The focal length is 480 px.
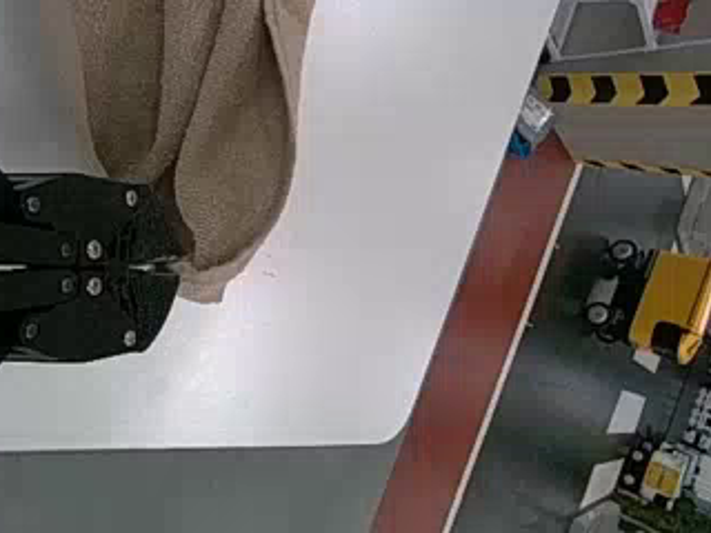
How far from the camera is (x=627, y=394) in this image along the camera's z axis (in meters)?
6.164

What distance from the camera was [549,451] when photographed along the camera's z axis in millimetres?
4162

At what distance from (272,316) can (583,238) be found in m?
3.450

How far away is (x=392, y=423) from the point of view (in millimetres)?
540

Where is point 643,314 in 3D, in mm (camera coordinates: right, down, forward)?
(2091, 348, 3557)

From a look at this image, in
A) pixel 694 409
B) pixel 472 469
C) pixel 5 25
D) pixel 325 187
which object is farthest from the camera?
pixel 694 409

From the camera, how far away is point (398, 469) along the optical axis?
227.5cm

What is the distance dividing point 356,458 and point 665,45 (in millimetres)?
2044

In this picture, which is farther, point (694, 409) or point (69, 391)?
point (694, 409)

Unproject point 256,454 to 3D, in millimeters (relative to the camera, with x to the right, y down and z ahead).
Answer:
(-320, 605, 1543)

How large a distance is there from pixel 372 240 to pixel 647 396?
27.956 ft

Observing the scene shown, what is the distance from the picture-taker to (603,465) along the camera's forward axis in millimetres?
6189

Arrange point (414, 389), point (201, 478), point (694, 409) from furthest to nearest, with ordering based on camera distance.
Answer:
point (694, 409), point (201, 478), point (414, 389)

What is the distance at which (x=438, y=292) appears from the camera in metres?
0.544

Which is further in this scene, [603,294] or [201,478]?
[603,294]

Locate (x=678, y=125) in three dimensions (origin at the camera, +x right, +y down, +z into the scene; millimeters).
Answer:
(1401, -613, 2118)

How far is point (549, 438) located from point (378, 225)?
166.03 inches

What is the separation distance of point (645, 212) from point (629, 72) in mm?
2955

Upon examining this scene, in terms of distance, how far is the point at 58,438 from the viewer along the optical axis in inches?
11.05

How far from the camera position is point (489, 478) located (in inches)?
127.14

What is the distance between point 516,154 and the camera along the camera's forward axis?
231.7cm

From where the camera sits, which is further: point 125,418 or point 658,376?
point 658,376

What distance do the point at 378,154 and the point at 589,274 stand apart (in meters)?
3.757
